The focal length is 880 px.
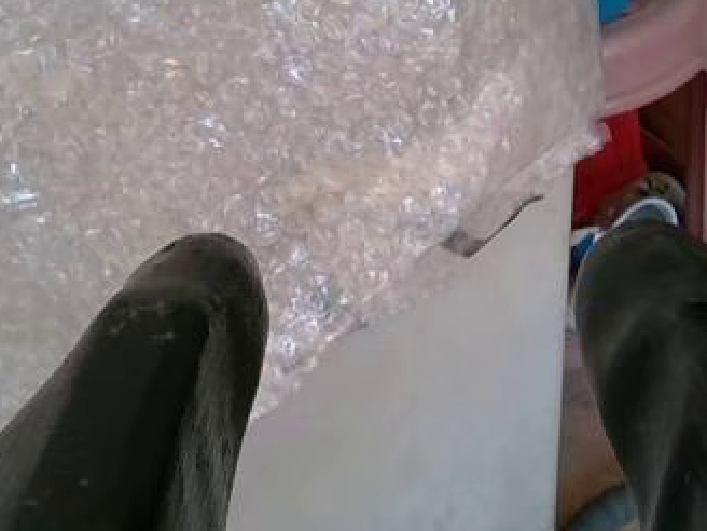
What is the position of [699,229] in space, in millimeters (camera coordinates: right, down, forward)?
(370, -39, 917)

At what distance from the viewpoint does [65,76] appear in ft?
0.947

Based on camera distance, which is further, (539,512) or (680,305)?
(539,512)

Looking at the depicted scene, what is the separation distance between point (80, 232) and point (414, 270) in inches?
5.52

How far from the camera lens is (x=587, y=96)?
38.6 centimetres

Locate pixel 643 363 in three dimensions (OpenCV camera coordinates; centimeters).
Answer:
(2.8, 1.0, 8.5)

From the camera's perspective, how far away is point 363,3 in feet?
1.004

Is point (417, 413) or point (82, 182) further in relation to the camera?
point (417, 413)

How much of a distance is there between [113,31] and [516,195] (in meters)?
0.186

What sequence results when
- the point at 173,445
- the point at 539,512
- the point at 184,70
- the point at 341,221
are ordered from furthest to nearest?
the point at 539,512 → the point at 341,221 → the point at 184,70 → the point at 173,445

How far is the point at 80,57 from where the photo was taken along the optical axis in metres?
0.287

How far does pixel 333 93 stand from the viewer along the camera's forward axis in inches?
12.74

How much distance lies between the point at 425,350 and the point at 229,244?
1.469 ft

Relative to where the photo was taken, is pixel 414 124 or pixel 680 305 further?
pixel 414 124

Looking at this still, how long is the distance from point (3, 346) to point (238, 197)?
104 mm

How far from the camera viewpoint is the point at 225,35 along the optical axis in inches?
11.80

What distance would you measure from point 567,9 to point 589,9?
1.6cm

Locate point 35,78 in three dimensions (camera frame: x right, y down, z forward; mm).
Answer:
(-105, -62, 286)

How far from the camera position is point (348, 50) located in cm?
31.6

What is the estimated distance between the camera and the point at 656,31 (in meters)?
0.723

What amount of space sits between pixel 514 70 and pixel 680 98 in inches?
21.16

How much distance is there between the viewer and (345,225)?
35.4cm

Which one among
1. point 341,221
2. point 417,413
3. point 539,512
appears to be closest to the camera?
point 341,221
